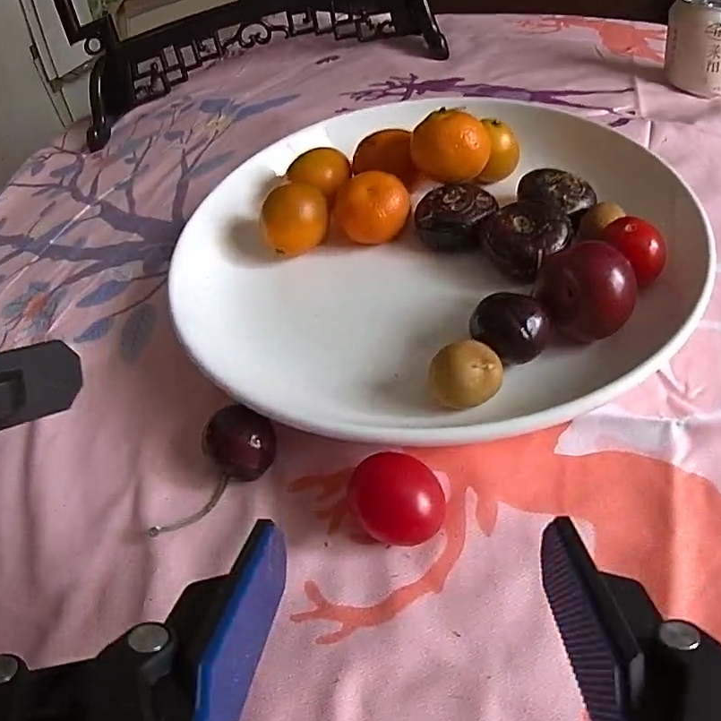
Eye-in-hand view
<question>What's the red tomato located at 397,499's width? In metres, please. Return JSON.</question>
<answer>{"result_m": 0.031}</answer>
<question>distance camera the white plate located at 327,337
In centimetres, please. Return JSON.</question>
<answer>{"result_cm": 23.6}</answer>
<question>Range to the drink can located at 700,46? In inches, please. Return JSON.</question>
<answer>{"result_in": 13.9}</answer>
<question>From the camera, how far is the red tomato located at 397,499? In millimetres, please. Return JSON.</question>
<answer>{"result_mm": 168}</answer>
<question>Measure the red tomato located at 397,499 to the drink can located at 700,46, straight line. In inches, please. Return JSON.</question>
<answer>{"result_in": 17.6}</answer>
